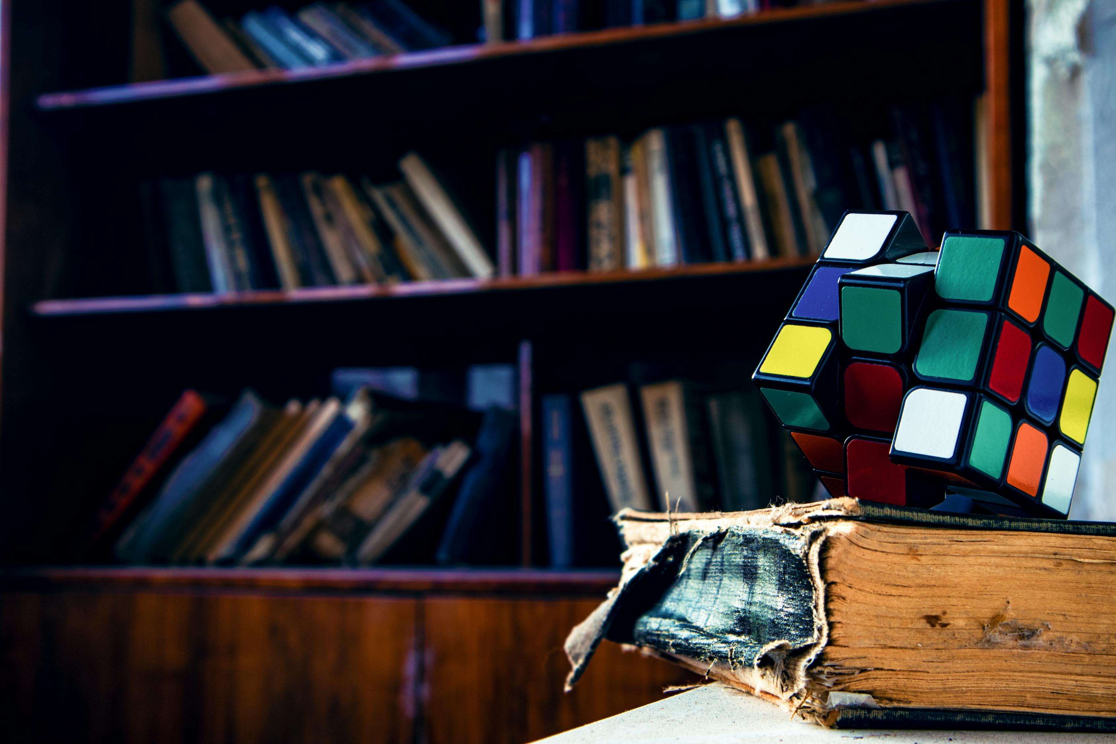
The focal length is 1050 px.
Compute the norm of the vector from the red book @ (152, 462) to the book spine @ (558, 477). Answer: 0.51m.
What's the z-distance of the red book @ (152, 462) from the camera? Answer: 1.31m.
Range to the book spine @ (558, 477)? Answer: 1.24m.
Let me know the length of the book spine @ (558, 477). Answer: 0.20m.
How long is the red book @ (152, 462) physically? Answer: 0.23m.
